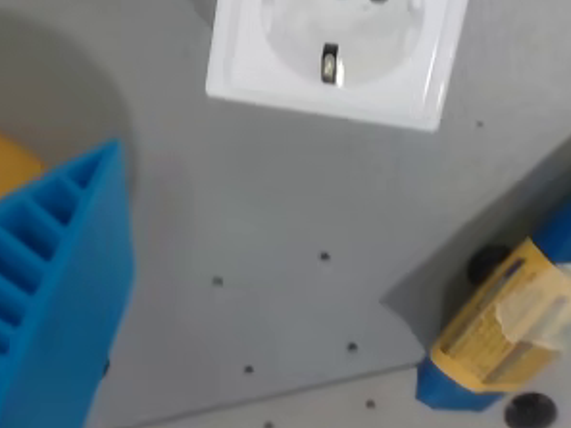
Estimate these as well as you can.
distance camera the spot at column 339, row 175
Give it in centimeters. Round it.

About 36 centimeters from the camera.

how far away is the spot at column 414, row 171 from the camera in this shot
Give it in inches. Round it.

Looks like 14 inches.

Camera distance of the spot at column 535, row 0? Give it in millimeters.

The depth is 328 millimeters.

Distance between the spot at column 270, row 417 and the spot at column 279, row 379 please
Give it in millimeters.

About 17 millimeters apart.

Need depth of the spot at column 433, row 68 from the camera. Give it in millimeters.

287 millimeters, roughly.

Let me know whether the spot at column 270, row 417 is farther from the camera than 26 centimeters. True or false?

true

